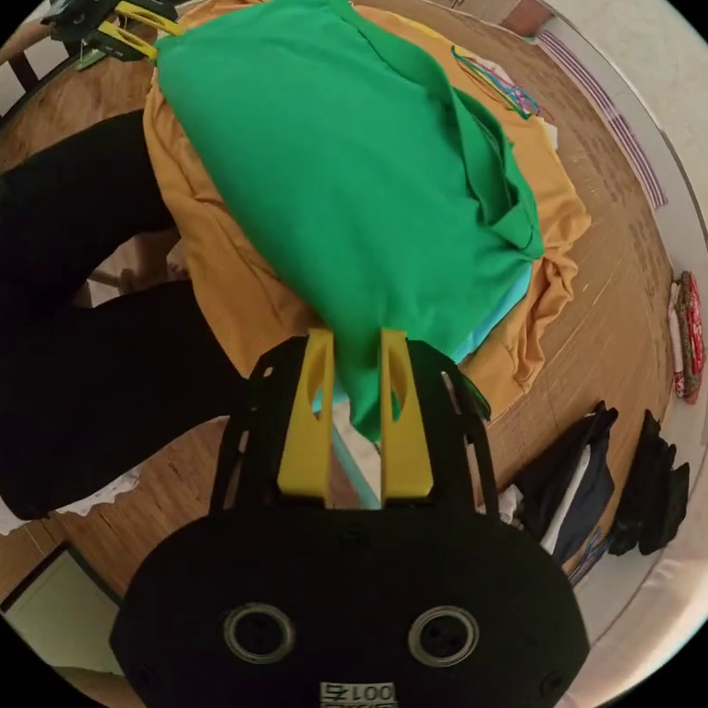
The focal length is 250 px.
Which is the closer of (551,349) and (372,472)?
(372,472)

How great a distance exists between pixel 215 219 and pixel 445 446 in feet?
0.707

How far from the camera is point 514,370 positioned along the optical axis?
28.3cm

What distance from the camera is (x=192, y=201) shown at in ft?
0.560

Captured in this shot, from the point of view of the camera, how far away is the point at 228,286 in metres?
0.184

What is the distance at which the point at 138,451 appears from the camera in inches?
7.34

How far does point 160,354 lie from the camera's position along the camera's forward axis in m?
0.187

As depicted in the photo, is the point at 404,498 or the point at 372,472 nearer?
the point at 404,498

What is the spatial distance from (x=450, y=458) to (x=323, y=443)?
37 millimetres

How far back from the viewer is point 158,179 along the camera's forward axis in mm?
174

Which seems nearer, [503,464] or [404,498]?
[404,498]

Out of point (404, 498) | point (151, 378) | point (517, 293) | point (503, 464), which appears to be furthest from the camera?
point (503, 464)

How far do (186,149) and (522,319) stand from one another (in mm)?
406

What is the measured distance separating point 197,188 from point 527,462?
0.551 m

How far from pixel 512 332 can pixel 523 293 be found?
4.7 cm

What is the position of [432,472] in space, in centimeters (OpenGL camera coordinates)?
(2.1, -3.2, -6.4)

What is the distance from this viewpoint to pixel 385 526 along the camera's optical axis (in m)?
0.049

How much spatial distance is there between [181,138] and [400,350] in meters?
0.287

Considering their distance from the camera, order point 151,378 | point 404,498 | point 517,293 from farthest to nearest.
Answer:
point 517,293
point 151,378
point 404,498

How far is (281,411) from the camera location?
79mm

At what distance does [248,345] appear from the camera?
194 mm

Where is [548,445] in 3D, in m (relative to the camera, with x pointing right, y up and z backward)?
(0.331, -0.162, -0.350)

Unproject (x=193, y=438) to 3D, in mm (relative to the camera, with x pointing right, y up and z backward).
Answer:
(-495, -271, -683)
